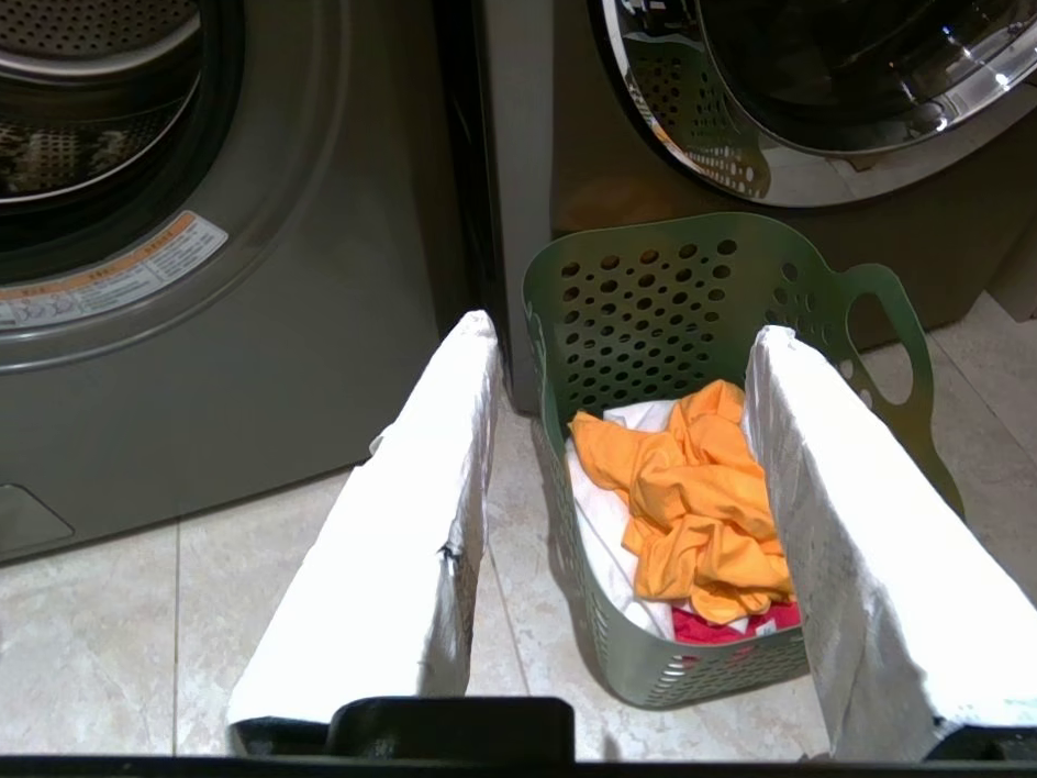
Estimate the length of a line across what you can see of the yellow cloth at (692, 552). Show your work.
Real size: about 18.5 cm
Edges: (662, 432), (711, 622)
Apparent size = sqrt((711 - 662)^2 + (622 - 432)^2) = 196 px
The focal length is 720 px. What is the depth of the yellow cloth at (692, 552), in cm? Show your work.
Depth = focal length * real size / apparent size = 720 * 18.5 / 196 = 68.0 cm
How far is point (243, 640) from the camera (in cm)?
72.2
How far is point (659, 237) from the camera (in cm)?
67.0
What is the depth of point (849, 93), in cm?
63.9
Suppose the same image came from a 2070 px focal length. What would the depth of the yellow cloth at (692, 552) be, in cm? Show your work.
Depth = focal length * real size / apparent size = 2070 * 18.5 / 196 = 195.4 cm
